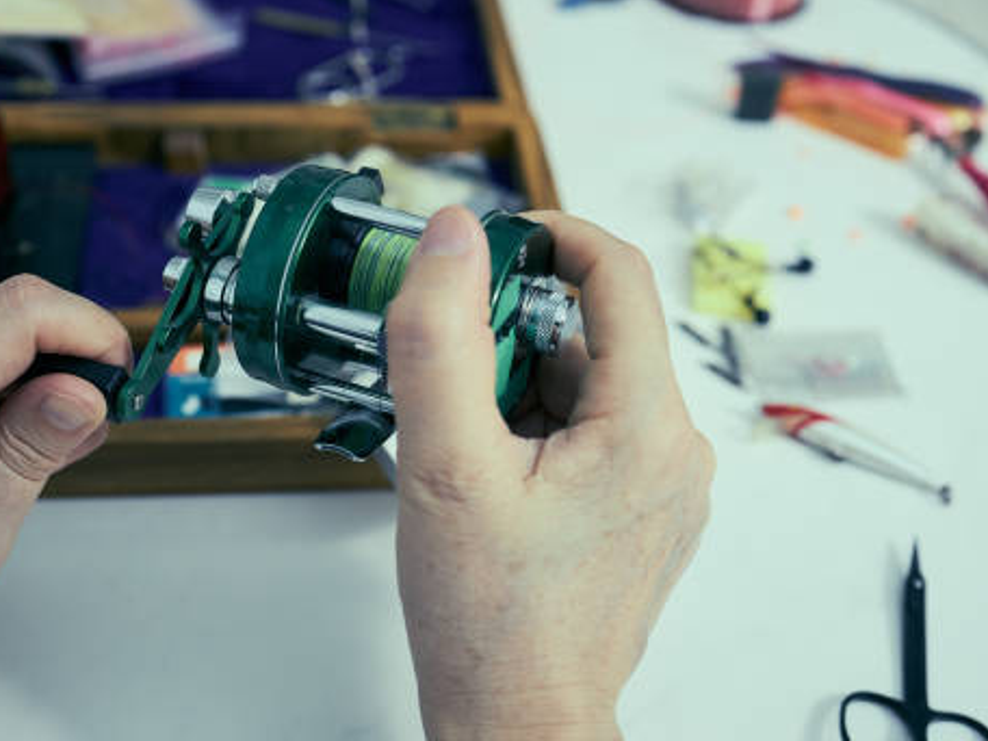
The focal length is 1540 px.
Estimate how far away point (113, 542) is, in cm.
52.8
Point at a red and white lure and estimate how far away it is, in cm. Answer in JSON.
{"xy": [852, 447], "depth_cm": 56.3}
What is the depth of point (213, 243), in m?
0.47
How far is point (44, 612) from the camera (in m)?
0.51
